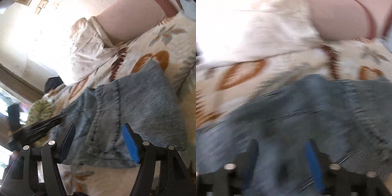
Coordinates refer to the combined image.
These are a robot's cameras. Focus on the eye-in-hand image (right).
Depth of the leaf-print bedspread at pixel column 241, row 74 from the viewer? In cm, please. -> 31 cm
Can you tell how far the point at column 364, row 134 is from the camera? In cm, please. -> 18 cm
Find which of the point at column 272, row 10 and the point at column 324, row 184 lies farther from the camera. -> the point at column 272, row 10
From this vantage point, how far off is the point at column 200, row 159? In cm, please. -> 13 cm
Work out how far the point at column 199, row 52 is from the camera's viewpoint. In cm, please. -> 33 cm
Of the point at column 272, row 42 and the point at column 207, row 86, which has the smaller depth? -> the point at column 207, row 86
What distance is there between the leaf-print bedspread at pixel column 241, row 74 and the point at column 207, row 86? In cm, please. -> 10 cm
